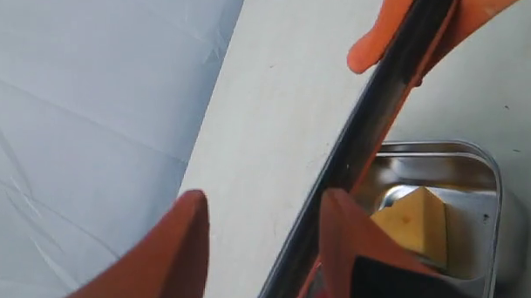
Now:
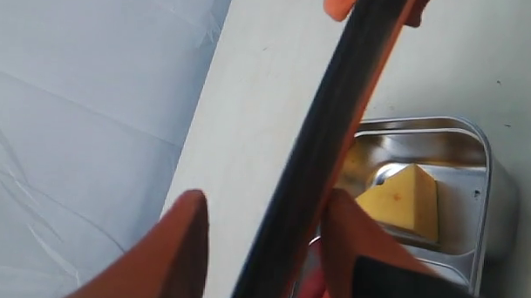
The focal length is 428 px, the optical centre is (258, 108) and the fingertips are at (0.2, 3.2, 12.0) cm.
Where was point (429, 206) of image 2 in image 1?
[438, 230]
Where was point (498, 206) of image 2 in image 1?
[508, 232]
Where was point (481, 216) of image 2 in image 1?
[492, 242]
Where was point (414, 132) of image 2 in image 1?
[423, 156]
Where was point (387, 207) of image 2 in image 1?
[396, 230]
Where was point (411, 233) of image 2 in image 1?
[421, 255]
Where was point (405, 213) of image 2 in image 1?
[415, 235]
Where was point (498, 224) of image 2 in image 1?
[508, 249]
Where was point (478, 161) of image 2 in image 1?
[487, 186]
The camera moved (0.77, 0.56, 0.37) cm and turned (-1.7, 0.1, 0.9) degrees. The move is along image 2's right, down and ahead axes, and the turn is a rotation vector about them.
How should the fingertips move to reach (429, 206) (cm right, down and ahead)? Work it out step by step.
Same point in image 1: (438, 230)
Lens distortion: small
Corrected for the turn = (438, 230) rotated by (1.7, -0.1, -0.9) degrees = (437, 213)
Parallax in x = 437 − 429 = 8 px, too small to triangulate
Depth ≈ 31.1 cm
Right of the camera = (x − centre x) × depth ÷ focal length = (429 − 258) × 31.1 ÷ 428 = 12.4 cm
Down from the camera = (y − centre y) × depth ÷ focal length = (206 − 108) × 31.1 ÷ 428 = 7.1 cm
Offset = (right, down, depth) − fingertips = (12.4, 7.1, 31.1) − (0.2, 3.2, 12.0) = (12.2, 3.9, 19.1) cm
If I closed now, would that point be between the fingertips? no
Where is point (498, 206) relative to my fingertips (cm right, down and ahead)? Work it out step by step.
Same point in image 1: (508, 232)
Lens distortion: small
Corrected for the turn = (508, 232) rotated by (1.7, -0.1, -0.9) degrees = (507, 214)
Parallax in x = 507 − 498 = 9 px, too small to triangulate
Depth ≈ 25.9 cm
Right of the camera ≈ 14.3 cm
Down from the camera ≈ 5.9 cm
Offset = (right, down, depth) − fingertips = (14.3, 5.9, 25.9) − (0.2, 3.2, 12.0) = (14.1, 2.7, 13.9) cm
If I closed now, would that point be between the fingertips? no
